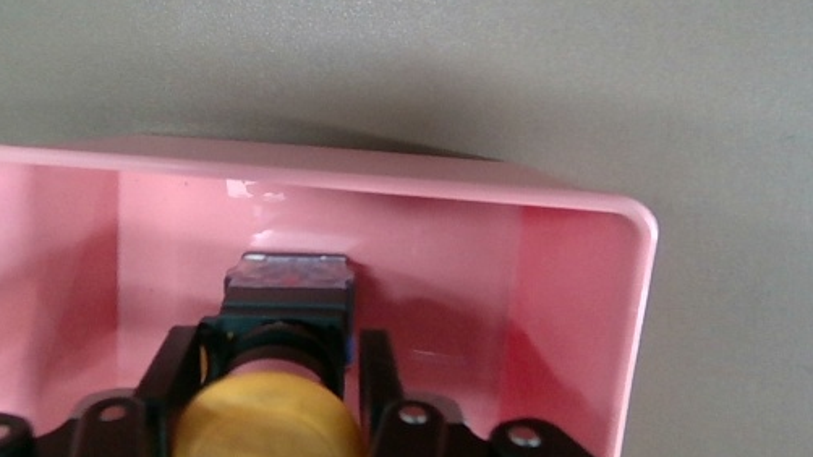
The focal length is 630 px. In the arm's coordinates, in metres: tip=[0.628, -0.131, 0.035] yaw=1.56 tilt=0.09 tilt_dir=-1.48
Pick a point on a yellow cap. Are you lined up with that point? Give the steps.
Yellow cap: at (268, 448)
Where the gripper would land: (283, 366)
Gap right in the picture ≈ 0.003 m
Gap up in the picture ≈ 0.003 m
Picture right, in the arm's axes = (cos(yaw), sin(yaw)) = (cos(1.56), sin(1.56)) = (0.011, 1.000)
Picture up, in the arm's axes = (-sin(yaw), cos(yaw)) = (-1.000, 0.011)
Move = gap right × picture right + gap up × picture up = 0.003 × (0.011, 1.000) + 0.003 × (-1.000, 0.011) = (-0.003, 0.003) m
Goal = tip + move = (0.628, -0.131) + (-0.003, 0.003) = (0.625, -0.128) m
Distance to move = √((-0.003)² + 0.003²) = 0.004 m
Lined up (within 0.02 m)? 0.004 < 0.02, so yes
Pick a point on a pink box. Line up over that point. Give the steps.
Pink box: at (502, 274)
Where the gripper would land: (283, 366)
Gap right in the picture ≈ 0.065 m
Gap up in the picture ≈ 0.012 m
Picture right, in the arm's axes = (cos(yaw), sin(yaw)) = (cos(1.56), sin(1.56)) = (0.011, 1.000)
Picture up, in the arm's axes = (-sin(yaw), cos(yaw)) = (-1.000, 0.011)
Move = gap right × picture right + gap up × picture up = 0.065 × (0.011, 1.000) + 0.012 × (-1.000, 0.011) = (-0.011, 0.065) m
Goal = tip + move = (0.628, -0.131) + (-0.011, 0.065) = (0.617, -0.066) m
Distance to move = √((-0.011)² + 0.065²) = 0.066 m
Lined up already (within 0.02 m)? 0.066 ≥ 0.02, so no
